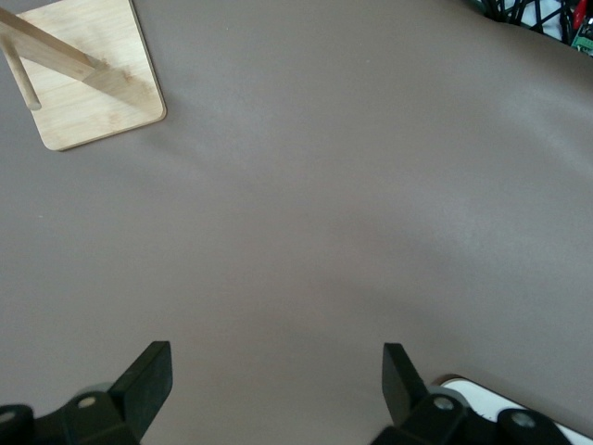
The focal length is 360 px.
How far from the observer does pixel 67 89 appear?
0.441 meters

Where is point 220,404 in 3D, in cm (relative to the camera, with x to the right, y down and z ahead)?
(-11.3, 25.5, 51.2)

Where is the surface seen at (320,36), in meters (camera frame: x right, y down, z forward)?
(0.025, -0.233, 0.437)

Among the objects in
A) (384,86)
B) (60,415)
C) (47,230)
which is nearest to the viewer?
(60,415)

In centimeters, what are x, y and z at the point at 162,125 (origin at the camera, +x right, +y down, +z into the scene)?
(-17.4, -12.9, 45.6)

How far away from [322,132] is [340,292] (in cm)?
21.2

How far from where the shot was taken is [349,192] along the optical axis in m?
0.466

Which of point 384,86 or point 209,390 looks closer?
point 384,86

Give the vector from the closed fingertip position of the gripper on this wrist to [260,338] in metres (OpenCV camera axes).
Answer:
(-0.043, 0.093, 0.332)

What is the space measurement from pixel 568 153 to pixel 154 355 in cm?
53.0

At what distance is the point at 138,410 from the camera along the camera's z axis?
0.122m

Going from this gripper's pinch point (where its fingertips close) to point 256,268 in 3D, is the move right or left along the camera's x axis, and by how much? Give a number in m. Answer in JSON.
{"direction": "left", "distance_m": 0.048}

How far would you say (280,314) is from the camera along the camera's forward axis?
491 mm

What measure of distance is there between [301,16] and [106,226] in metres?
0.368

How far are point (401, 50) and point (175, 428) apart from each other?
1.970ft

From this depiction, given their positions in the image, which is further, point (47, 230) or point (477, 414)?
point (47, 230)

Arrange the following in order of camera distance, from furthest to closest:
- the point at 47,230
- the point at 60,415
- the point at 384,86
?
the point at 47,230 → the point at 384,86 → the point at 60,415

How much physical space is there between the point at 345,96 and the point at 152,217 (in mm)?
294

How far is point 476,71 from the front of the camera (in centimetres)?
44.1

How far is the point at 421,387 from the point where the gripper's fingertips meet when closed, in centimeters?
7.0

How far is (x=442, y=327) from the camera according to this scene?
0.491m

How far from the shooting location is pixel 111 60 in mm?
435

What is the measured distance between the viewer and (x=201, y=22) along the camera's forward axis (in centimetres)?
43.7

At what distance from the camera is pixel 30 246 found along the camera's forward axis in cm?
48.1

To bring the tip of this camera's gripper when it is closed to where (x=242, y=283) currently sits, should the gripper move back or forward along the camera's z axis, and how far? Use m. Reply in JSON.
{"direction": "forward", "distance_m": 0.321}

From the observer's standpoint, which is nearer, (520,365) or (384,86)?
(384,86)

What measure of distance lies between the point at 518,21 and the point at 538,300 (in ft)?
1.177
